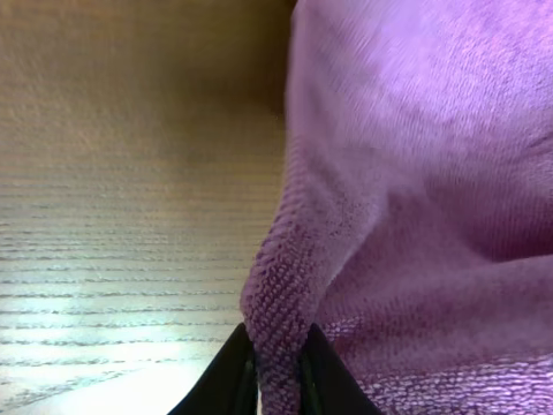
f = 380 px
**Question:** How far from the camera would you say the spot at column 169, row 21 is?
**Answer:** 0.176 meters

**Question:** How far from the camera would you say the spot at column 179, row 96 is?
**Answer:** 0.182 meters

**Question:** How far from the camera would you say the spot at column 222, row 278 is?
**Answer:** 0.199 meters

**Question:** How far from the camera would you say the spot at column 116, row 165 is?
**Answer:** 0.177 meters

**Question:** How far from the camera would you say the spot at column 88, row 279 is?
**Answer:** 0.179 meters

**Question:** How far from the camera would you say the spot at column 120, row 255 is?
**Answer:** 0.182 meters

